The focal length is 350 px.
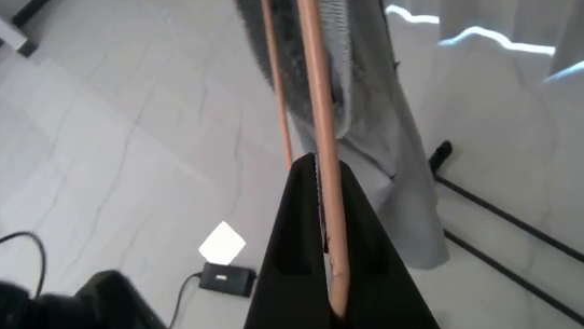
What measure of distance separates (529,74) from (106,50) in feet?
8.120

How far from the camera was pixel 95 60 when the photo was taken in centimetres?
238.7

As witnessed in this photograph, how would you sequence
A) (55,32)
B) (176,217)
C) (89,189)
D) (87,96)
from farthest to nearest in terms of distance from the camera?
(55,32)
(87,96)
(89,189)
(176,217)

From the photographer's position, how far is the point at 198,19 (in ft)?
6.952

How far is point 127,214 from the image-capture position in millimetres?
1608

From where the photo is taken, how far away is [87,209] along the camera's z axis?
1728 millimetres

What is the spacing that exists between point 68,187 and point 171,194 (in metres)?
0.753

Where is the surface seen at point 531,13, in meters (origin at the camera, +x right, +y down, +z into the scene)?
(0.788, -0.496, 1.148)

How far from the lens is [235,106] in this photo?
1.666 meters

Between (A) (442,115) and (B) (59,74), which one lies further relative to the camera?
(B) (59,74)

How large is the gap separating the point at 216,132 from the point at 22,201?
1.330 m

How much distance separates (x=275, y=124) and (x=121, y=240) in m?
0.873

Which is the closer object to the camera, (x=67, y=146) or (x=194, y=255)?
(x=194, y=255)

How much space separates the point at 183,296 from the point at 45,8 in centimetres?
331.2

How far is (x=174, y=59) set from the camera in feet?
6.639

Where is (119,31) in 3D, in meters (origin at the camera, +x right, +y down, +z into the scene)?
(-1.222, -0.936, 2.439)

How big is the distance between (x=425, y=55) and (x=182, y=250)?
1.268 metres

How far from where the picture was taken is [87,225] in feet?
5.493

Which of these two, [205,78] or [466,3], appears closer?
[466,3]

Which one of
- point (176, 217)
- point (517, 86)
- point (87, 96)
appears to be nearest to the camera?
point (517, 86)

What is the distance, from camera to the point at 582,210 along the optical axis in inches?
38.15

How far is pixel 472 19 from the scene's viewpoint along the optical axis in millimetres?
1318

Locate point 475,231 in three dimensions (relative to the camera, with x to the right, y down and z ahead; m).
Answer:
(0.563, 0.205, 1.058)
